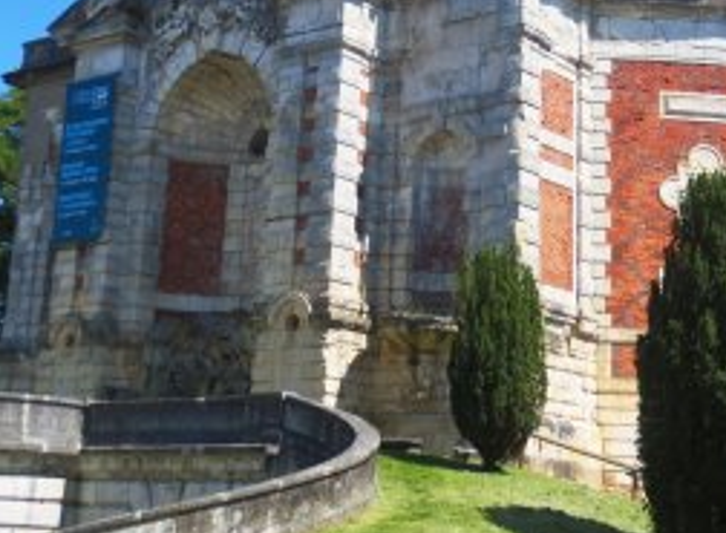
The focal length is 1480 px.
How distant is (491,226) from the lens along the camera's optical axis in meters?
25.1

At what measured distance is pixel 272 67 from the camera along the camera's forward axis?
1090 inches

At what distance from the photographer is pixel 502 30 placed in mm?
25567

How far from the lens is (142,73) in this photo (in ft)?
99.7

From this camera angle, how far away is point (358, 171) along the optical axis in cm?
2631

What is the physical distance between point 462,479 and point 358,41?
911cm

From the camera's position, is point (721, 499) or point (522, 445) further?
point (522, 445)

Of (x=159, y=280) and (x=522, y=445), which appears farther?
(x=159, y=280)

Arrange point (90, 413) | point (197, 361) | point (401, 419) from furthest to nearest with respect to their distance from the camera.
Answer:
1. point (197, 361)
2. point (401, 419)
3. point (90, 413)

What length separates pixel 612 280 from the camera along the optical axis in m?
26.3

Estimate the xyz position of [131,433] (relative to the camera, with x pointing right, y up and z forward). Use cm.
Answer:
(-312, -223, 2065)

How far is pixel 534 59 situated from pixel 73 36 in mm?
10939

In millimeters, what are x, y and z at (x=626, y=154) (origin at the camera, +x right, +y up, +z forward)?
(4803, 2039, 26715)

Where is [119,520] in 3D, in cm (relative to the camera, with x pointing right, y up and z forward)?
(-240, -250, 1527)

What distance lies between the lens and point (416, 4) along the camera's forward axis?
26928 mm

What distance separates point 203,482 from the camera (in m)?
19.6

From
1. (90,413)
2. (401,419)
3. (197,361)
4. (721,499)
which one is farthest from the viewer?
(197,361)

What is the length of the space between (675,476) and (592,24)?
1169 cm

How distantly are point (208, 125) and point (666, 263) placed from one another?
13.8m

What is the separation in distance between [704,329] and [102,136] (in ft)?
51.7

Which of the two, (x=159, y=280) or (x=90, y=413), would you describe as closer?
(x=90, y=413)

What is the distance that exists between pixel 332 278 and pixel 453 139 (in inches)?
130

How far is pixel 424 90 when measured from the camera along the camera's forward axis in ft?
86.8
